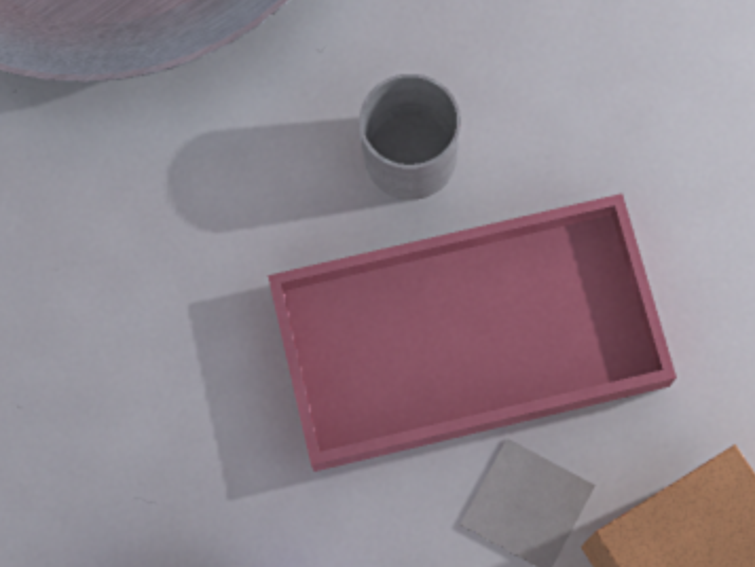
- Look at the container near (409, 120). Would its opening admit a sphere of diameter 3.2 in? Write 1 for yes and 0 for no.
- 0
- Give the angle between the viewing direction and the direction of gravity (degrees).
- 18°
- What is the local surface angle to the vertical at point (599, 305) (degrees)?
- 90°
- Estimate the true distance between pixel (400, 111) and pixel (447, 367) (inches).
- 5.4 in
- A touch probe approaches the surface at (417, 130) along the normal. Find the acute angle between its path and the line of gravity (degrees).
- 0°
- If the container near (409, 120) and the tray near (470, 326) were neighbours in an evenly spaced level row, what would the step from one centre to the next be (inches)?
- 3.9 in
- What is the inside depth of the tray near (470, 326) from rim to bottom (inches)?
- 0.5 in
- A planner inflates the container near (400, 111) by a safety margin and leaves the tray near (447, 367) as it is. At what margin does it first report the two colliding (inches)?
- 1.1 in
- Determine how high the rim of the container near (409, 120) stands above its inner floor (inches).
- 1.6 in
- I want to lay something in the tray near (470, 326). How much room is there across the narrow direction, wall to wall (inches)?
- 3.4 in
